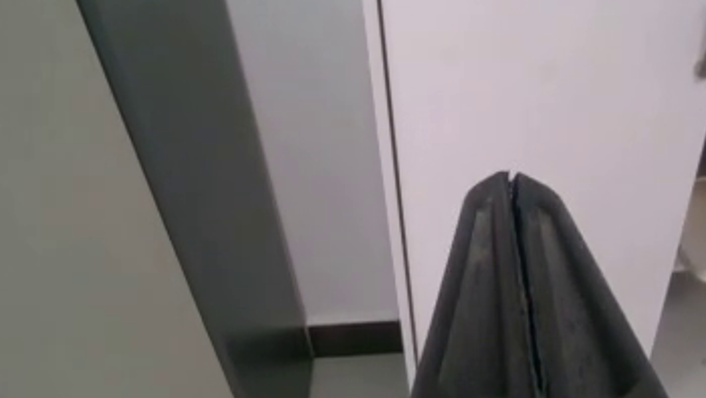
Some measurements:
From the lens, the point at (230,312) is about 67.3 cm away.
From the lens, the point at (692,259) is about 60.9 cm away.
From the lens, the point at (222,180) is about 67.2 cm away.
From the lens, the point at (247,330) is about 72.1 cm away.
From the lens, the point at (13,140) is about 50.9 cm away.
From the lens, the point at (313,235) is about 89.8 cm away.
The z-distance from the camera to the point at (47,338) is 63.8 cm.
